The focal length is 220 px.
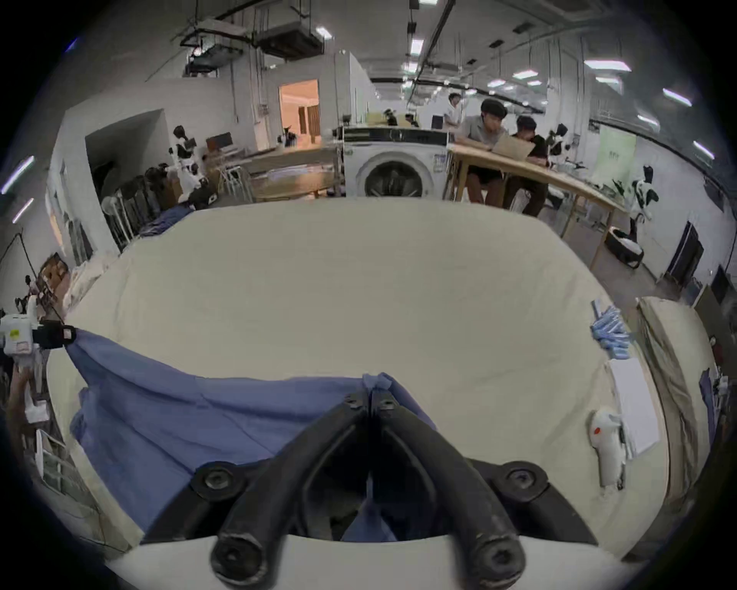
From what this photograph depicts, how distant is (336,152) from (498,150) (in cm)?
112.4

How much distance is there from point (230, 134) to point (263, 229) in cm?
559.8

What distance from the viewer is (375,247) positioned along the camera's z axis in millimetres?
503

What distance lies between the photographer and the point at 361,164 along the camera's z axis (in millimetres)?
1083

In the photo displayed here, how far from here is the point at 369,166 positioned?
109.6cm

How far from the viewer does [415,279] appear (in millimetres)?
412

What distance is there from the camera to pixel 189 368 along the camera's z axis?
0.855 ft

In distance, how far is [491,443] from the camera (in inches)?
7.63

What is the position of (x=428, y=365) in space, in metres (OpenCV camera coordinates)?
(0.082, 0.096, 0.280)

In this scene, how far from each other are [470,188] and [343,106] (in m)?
4.89

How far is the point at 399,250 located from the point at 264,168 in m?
1.32

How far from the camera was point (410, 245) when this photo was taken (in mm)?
511

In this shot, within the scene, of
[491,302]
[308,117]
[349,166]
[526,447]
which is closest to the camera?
[526,447]

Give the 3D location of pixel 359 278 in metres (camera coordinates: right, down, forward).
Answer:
(-0.017, -0.032, 0.418)

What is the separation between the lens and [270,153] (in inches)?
47.79

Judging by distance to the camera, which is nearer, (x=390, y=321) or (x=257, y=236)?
(x=390, y=321)

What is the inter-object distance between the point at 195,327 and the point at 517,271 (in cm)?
69.7

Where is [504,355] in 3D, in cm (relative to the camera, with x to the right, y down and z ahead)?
(20.7, 9.1, 28.3)

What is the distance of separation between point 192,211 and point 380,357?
48.51 inches

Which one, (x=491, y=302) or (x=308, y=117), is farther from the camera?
(x=308, y=117)

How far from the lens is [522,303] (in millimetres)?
361

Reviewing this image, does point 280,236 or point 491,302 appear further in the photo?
point 280,236

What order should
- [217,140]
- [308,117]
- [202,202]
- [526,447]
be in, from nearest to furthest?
[526,447], [202,202], [217,140], [308,117]
